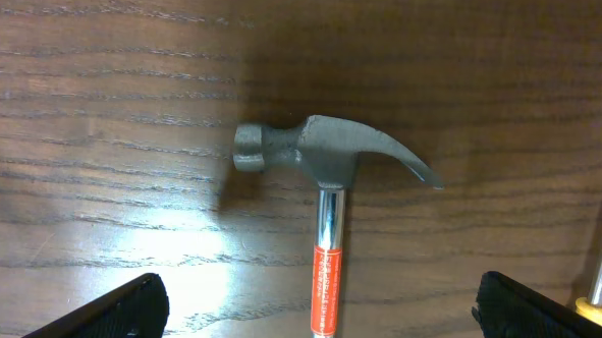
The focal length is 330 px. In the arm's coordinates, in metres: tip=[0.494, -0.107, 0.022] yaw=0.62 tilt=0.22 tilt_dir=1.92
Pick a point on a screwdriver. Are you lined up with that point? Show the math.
Screwdriver: pixel (594, 308)
Going straight down, the gripper lands at: (311, 266)
Gap right in the picture ≈ 0.106 m
Gap up in the picture ≈ -0.020 m
Picture right, in the arm's axes = (cos(yaw), sin(yaw)) = (cos(0.62), sin(0.62)) = (0.814, 0.581)
Picture up, in the arm's axes = (-sin(yaw), cos(yaw)) = (-0.581, 0.814)
Move = gap right * picture right + gap up * picture up = 0.106 * (0.814, 0.581) + (-0.020) * (-0.581, 0.814) = (0.098, 0.045) m
Target = tip + move = (0.494, -0.107) + (0.098, 0.045) = (0.592, -0.062) m
Distance to move = sqrt(0.098^2 + 0.045^2) = 0.108 m
Lined up (within 0.02 m)? 0.108 >= 0.02, so no
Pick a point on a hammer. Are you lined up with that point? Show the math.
Hammer: pixel (317, 148)
Going straight down, the gripper lands at: (311, 266)
Gap right in the picture ≈ 0.002 m
Gap up in the picture ≈ 0.042 m
Picture right, in the arm's axes = (cos(yaw), sin(yaw)) = (cos(0.62), sin(0.62)) = (0.814, 0.581)
Picture up, in the arm's axes = (-sin(yaw), cos(yaw)) = (-0.581, 0.814)
Move = gap right * picture right + gap up * picture up = 0.002 * (0.814, 0.581) + 0.042 * (-0.581, 0.814) = (-0.023, 0.035) m
Target = tip + move = (0.494, -0.107) + (-0.023, 0.035) = (0.471, -0.072) m
Distance to move = sqrt((-0.023)^2 + 0.035^2) = 0.042 m
Lined up (within 0.02 m)? 0.042 >= 0.02, so no
